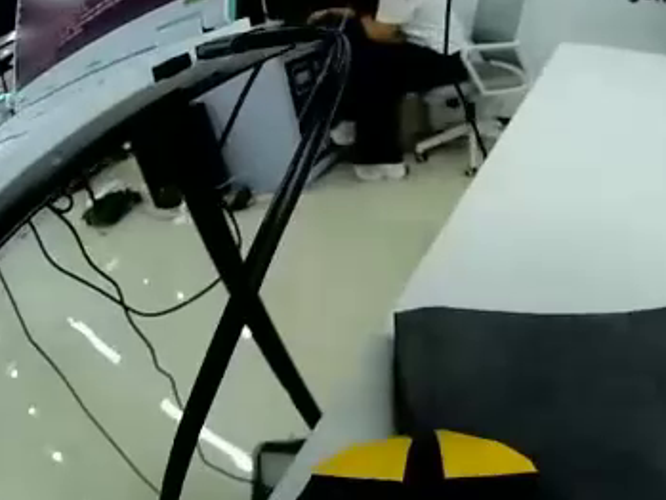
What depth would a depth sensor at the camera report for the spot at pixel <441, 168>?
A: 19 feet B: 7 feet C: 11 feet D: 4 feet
B
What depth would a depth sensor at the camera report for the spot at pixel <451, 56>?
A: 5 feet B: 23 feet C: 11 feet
A
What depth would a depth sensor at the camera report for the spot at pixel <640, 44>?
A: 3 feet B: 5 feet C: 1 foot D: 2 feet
B
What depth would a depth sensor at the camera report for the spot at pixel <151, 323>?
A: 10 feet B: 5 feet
B
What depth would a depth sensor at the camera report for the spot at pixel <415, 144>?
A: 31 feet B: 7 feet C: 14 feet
B
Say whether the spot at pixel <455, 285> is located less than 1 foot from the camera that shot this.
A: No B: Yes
B
